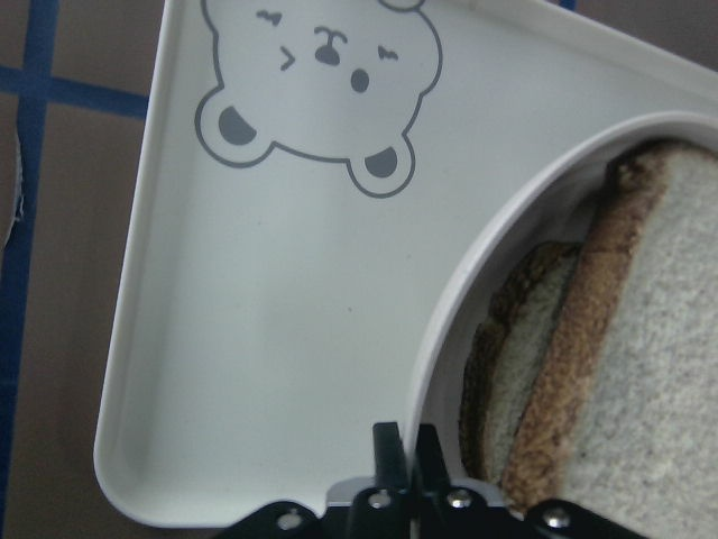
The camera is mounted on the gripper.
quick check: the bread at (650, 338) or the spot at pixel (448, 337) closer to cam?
The bread at (650, 338)
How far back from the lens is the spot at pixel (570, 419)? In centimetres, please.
15.6 cm
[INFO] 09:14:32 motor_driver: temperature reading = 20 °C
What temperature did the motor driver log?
The motor driver logged a temperature of 20 °C.
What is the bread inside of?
The bread is in a white bowl.
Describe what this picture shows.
A gripper is holding the rim of a white bowl with slices of bread in it, above a white tray with an upside-down cartoon bear face, with blue lines on the brown surface around it.
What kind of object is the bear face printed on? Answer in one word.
Tray
